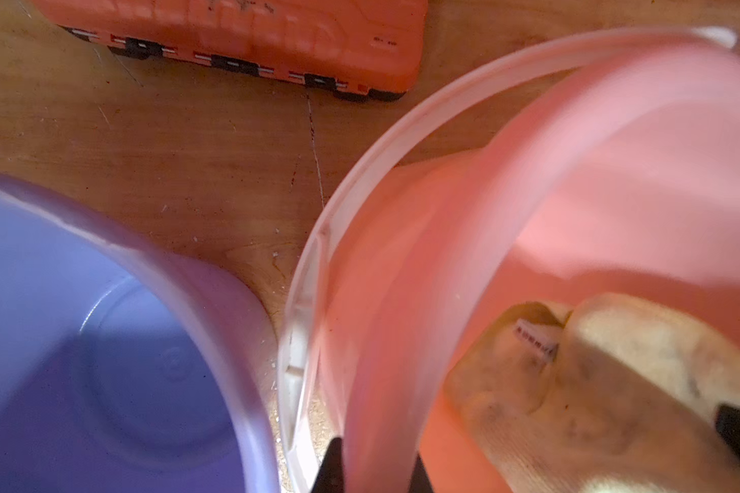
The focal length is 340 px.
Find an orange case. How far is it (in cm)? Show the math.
Position in the image: (320, 27)
Edge pixels: (72, 33), (422, 33)
Size in the image = 422 − 72 = 350 px
Physical size ≈ 23.5 cm
Depth = focal length × physical size ÷ size in the image = 340 × 23.5 ÷ 350 = 22.8 cm
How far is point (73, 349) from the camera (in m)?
0.250
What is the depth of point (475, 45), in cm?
30.5
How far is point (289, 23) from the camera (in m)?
0.229
